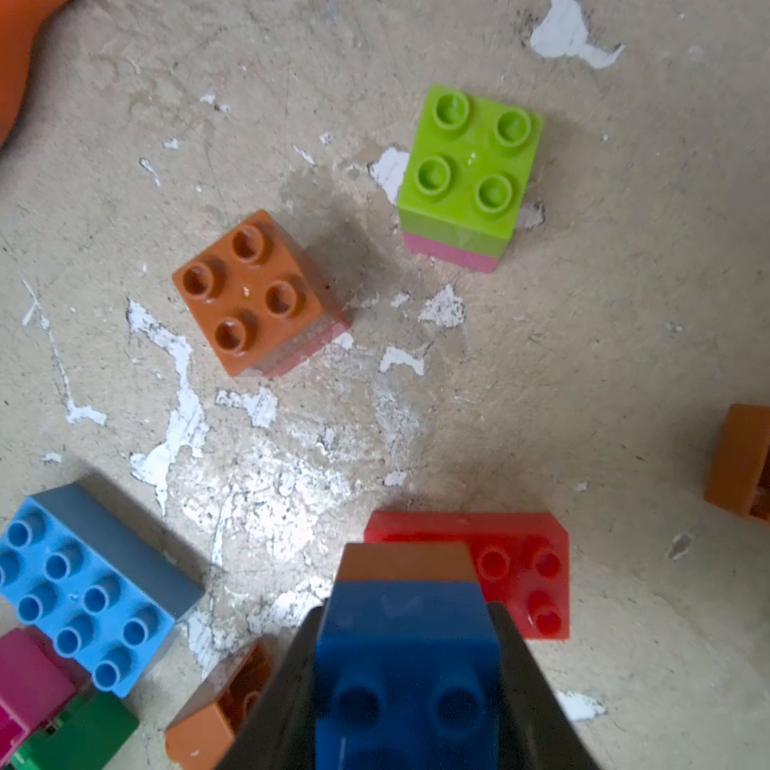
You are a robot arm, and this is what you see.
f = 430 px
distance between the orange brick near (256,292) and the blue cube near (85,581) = 11 cm
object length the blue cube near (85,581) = 6 cm
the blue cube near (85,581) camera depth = 14 cm
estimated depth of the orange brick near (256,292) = 12 cm
